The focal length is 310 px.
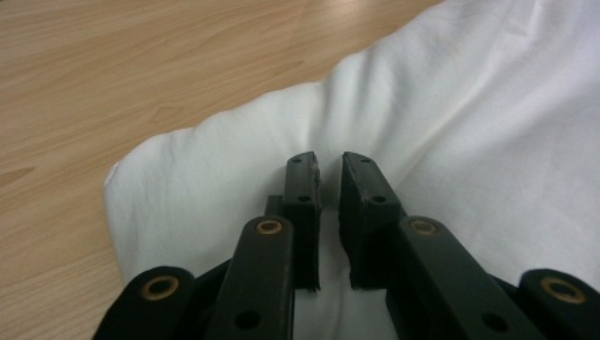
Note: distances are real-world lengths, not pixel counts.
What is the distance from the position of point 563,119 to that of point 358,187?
0.165 meters

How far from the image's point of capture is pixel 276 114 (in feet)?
0.567

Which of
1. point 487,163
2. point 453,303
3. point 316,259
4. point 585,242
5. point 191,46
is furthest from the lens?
point 191,46

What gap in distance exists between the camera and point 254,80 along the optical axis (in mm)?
211

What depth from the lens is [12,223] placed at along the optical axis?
145 mm

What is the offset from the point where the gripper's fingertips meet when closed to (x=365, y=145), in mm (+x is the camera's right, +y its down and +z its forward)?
(25, -21, 49)

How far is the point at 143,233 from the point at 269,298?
0.097m

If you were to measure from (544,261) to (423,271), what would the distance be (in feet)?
0.287

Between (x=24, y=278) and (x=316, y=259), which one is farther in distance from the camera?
(x=24, y=278)

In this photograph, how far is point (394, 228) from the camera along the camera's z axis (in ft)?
0.251

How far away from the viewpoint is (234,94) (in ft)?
0.662

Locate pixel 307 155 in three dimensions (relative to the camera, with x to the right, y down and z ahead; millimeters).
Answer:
(3, -6, 128)

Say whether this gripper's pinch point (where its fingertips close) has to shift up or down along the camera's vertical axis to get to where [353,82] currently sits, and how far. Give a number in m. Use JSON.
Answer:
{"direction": "up", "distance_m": 0.059}

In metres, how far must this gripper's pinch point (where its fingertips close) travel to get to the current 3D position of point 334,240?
0.021

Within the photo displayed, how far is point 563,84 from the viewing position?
190mm

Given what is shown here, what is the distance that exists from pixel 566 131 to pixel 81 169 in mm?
268

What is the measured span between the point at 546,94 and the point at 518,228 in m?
0.110

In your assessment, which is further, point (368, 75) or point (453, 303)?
point (368, 75)

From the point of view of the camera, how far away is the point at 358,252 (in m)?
0.084

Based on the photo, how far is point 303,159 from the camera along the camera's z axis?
0.395 feet

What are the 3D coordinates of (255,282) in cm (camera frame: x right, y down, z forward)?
(-0.8, 2.1, 5.6)

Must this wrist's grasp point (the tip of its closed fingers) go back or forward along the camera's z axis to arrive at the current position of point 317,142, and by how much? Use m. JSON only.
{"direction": "forward", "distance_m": 0.051}

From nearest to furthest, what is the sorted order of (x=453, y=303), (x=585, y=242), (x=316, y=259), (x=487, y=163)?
(x=453, y=303)
(x=316, y=259)
(x=585, y=242)
(x=487, y=163)

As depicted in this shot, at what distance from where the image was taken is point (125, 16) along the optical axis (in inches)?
9.88

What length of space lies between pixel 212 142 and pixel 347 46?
139mm

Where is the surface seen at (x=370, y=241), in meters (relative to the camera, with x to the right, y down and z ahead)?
(0.019, 0.019, 0.082)
